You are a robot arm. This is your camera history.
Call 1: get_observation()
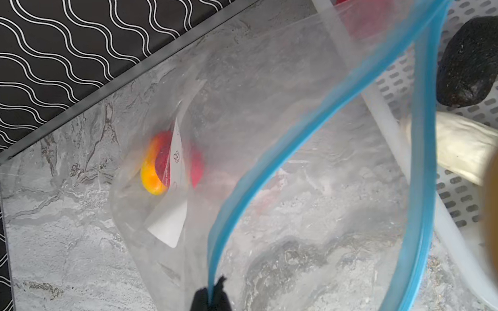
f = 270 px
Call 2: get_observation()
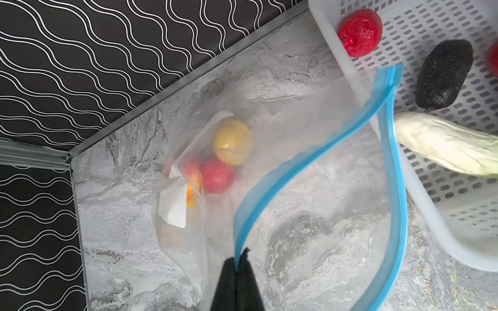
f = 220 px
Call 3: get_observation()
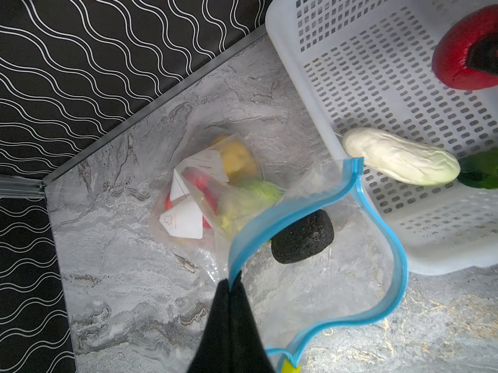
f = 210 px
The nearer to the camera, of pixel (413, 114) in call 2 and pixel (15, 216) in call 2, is pixel (413, 114) in call 2.
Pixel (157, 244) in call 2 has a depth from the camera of 41.1 cm.
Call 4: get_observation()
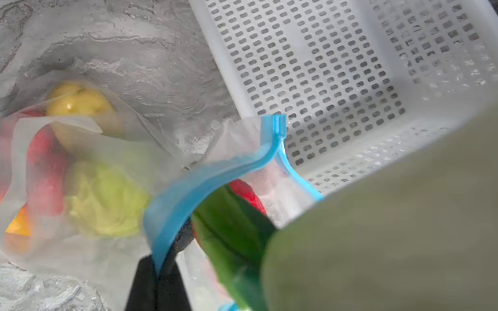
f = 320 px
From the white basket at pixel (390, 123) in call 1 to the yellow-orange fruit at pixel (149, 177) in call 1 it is 30.2 cm.
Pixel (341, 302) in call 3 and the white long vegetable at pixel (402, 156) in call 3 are 20.3 cm apart.
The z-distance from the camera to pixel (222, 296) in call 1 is 9.0 cm.
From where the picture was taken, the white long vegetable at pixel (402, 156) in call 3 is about 26.9 cm away.
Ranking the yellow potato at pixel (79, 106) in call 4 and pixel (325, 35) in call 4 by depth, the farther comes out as pixel (325, 35) in call 4.
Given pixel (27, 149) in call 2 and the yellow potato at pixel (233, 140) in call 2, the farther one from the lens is pixel (27, 149) in call 2.
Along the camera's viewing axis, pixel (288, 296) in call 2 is 33.6 cm out.
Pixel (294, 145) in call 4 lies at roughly 41.6 cm from the camera.
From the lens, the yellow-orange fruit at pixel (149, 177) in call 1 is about 38.0 cm away.
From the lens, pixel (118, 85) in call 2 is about 44.0 cm away.
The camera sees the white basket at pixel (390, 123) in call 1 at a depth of 23.7 cm.
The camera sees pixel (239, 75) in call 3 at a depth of 38.5 cm.
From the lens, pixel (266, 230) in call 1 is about 34.5 cm away.
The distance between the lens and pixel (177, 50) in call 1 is 42.8 cm.
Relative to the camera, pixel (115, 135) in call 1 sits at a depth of 41.3 cm.
